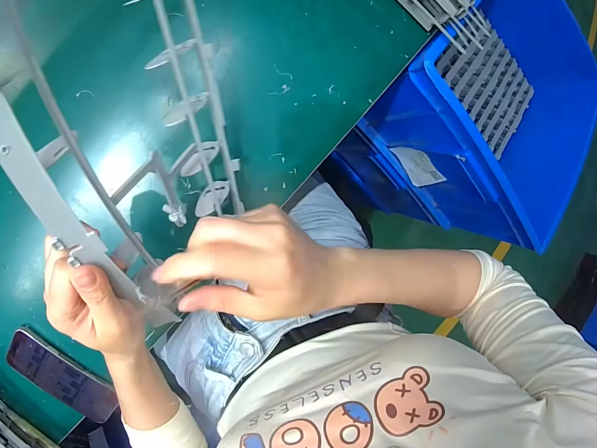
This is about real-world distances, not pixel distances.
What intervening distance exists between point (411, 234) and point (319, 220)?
3.776 ft

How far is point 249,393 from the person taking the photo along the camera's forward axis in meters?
0.297

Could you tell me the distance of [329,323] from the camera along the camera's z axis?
0.332 m

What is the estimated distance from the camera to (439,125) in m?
0.452

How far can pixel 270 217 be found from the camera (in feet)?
0.702

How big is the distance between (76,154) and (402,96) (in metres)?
0.465

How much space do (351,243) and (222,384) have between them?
241mm

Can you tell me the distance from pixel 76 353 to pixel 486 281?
1.559 feet

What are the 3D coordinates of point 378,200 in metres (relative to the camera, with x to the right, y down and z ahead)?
(0.237, -0.069, 0.976)

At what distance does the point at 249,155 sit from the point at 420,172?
425 mm

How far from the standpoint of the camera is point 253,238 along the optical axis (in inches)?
7.57

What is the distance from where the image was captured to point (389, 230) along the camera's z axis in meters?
1.419

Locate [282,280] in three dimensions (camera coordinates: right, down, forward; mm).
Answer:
(-9, 33, 193)

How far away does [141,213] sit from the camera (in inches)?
12.87

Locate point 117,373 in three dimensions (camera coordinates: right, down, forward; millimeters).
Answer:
(-145, 128, 228)

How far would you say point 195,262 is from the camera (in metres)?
0.180

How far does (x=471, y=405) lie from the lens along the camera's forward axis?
17.2cm
